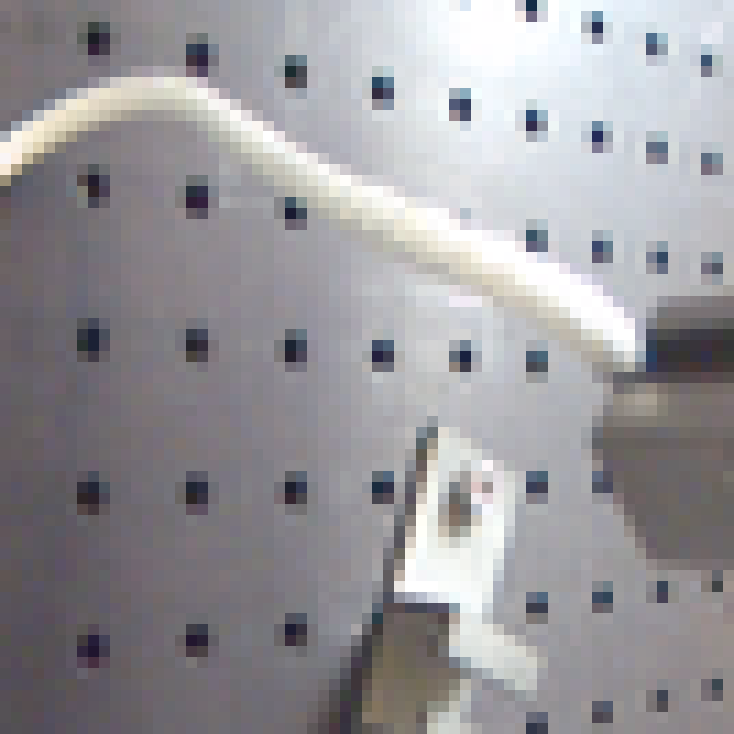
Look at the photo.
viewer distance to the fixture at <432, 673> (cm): 25.6
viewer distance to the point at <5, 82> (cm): 23.2
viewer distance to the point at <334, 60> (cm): 27.7
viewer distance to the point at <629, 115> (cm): 33.2
